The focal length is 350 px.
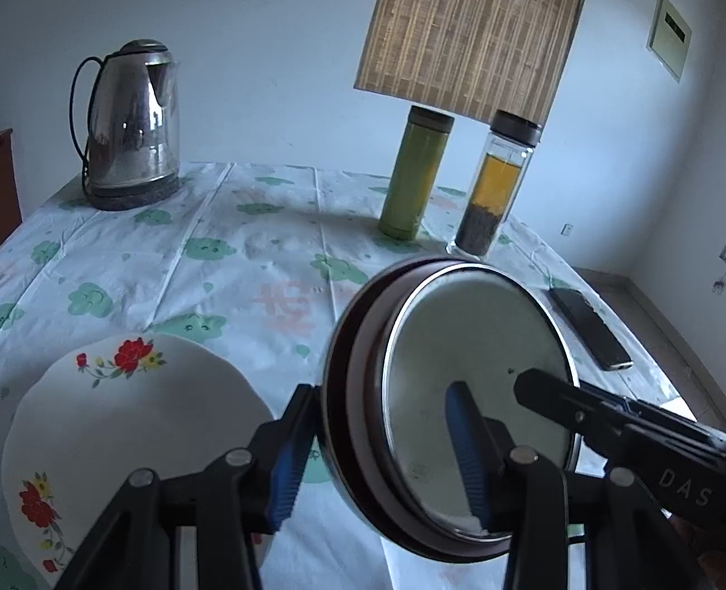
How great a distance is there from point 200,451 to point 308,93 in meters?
1.705

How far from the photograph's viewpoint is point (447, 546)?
0.091 meters

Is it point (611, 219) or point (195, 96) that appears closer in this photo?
point (195, 96)

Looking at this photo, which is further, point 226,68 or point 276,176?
point 226,68

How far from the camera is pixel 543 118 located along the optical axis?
1.707m

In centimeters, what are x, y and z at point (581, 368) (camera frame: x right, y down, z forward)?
(25.5, 8.5, 33.6)

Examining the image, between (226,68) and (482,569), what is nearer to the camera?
(482,569)

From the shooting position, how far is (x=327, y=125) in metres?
1.595

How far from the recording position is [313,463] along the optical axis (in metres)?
0.200

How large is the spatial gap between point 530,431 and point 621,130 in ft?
8.942

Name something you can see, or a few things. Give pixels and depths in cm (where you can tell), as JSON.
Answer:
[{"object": "dark maroon bowl", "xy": [346, 404], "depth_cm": 10.1}, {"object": "cloud-print tablecloth", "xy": [259, 270], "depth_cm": 35.3}, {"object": "steel kettle", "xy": [127, 124], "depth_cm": 35.9}, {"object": "green flask", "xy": [415, 174], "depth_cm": 43.4}, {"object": "glass tea bottle", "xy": [496, 186]}, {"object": "white flower-painted plate", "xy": [130, 426], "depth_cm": 16.9}]

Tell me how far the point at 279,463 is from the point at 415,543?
5.4 centimetres

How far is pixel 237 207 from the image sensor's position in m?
0.459

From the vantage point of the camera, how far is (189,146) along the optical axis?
1504 millimetres

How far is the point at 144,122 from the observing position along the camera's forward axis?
14.65 inches

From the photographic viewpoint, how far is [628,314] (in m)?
2.259

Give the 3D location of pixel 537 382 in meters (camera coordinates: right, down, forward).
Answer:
(0.079, 0.040, 0.138)

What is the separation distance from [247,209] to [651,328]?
3.219m
